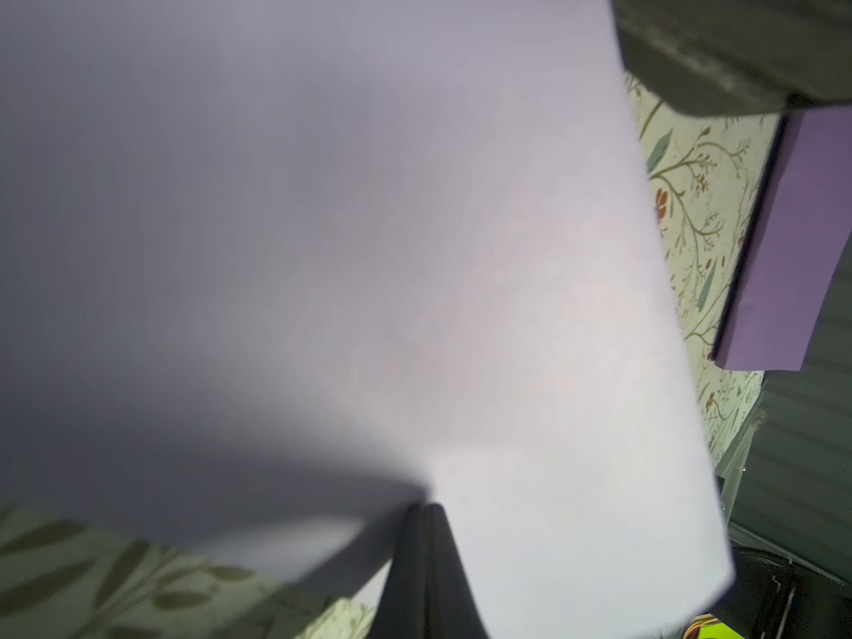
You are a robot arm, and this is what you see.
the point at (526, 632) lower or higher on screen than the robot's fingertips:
lower
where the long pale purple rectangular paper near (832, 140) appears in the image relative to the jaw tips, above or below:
above
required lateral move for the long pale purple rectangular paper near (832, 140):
right
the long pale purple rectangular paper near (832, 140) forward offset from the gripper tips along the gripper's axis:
0.191 m
